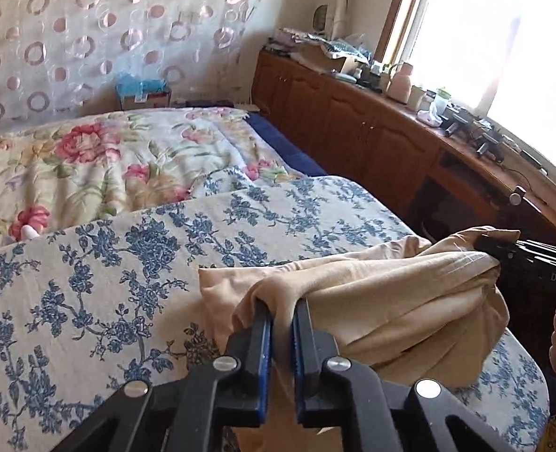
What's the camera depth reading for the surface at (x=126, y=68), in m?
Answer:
1.45 m
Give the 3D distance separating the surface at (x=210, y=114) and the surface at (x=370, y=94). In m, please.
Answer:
0.83 m
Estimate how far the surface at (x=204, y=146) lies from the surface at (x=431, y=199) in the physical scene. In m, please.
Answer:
1.13 m
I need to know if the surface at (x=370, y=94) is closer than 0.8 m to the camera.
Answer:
No
